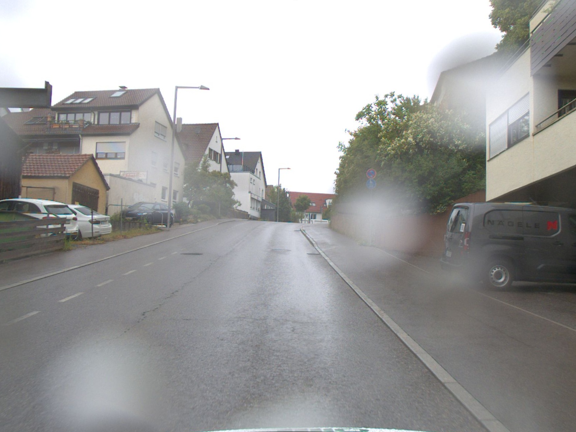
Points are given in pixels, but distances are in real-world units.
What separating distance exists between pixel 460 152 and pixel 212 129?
51284mm

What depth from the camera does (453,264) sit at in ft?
42.5

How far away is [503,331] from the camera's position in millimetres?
7262

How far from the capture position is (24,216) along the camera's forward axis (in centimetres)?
1713

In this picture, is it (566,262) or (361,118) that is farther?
(361,118)

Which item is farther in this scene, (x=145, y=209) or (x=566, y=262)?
(x=145, y=209)

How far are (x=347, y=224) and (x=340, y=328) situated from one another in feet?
90.4

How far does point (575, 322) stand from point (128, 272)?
9571mm

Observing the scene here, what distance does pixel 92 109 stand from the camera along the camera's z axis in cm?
5003

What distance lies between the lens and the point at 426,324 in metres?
7.83

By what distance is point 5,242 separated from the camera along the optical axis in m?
16.5

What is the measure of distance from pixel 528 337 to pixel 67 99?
171ft

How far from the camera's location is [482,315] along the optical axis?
8569 millimetres

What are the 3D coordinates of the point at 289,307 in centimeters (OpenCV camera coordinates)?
(3, 140, 926)

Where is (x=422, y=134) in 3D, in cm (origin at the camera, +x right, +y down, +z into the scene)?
(576, -331, 2472)

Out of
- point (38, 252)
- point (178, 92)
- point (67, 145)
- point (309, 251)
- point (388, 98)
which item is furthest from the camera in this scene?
point (67, 145)

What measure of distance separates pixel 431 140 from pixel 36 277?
18262mm

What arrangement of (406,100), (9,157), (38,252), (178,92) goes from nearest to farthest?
(38,252) < (9,157) < (406,100) < (178,92)

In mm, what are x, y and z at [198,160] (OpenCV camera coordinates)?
(-8979, -5359, 58532)

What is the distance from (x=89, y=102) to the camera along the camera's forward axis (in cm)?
5103

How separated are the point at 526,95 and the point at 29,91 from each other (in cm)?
1560

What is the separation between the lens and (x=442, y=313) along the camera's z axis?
28.0 ft

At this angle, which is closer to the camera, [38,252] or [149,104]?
[38,252]
